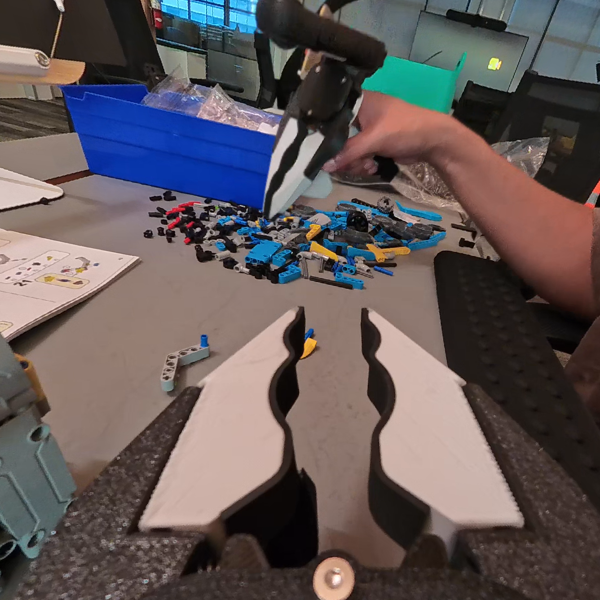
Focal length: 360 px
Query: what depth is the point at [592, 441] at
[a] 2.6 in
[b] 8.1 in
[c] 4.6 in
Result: b
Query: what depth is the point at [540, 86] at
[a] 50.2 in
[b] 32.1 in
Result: a
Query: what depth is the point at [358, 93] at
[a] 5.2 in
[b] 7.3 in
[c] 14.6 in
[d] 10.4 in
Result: c
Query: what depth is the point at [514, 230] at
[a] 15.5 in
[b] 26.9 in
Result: a
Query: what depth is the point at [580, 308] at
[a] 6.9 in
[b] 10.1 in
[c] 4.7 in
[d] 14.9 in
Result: d
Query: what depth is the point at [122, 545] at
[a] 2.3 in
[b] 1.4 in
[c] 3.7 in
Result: a
